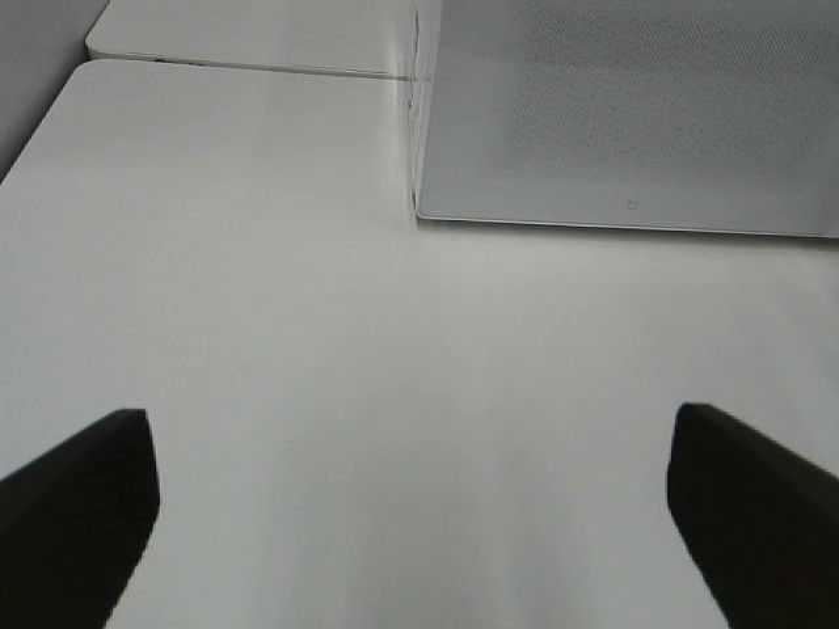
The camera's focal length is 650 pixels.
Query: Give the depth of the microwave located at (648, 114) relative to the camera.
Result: 16.5 inches
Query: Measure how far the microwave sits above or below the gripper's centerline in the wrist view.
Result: up by 1.1 inches
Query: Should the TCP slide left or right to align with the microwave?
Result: right
